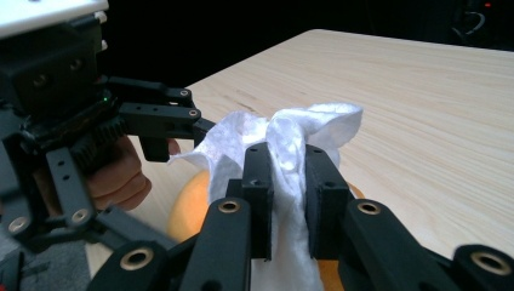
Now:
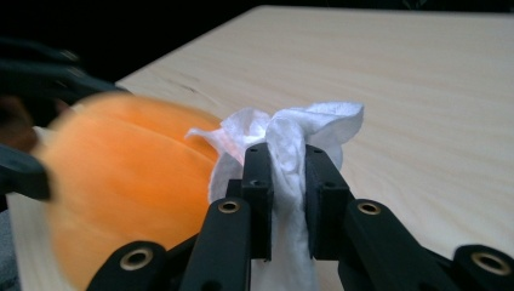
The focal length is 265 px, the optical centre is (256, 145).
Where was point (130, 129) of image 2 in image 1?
hidden
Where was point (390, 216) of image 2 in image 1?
on the gripper
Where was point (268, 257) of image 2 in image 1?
on the gripper
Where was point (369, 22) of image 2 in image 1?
[434, 54]
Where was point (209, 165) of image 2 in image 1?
hidden
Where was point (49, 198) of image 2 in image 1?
moved
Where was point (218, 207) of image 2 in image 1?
on the gripper
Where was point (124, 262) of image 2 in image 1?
on the gripper
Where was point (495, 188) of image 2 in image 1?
out of view
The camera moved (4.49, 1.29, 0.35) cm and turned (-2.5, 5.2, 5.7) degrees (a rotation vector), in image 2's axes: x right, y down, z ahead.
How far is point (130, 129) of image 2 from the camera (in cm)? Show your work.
Match in image 1: hidden, so can't triangulate
Depth by eye ≈ 10.6 cm
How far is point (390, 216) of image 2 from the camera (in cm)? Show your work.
Match in image 1: it moves with the camera, so can't triangulate
Depth by eye ≈ 6.3 cm
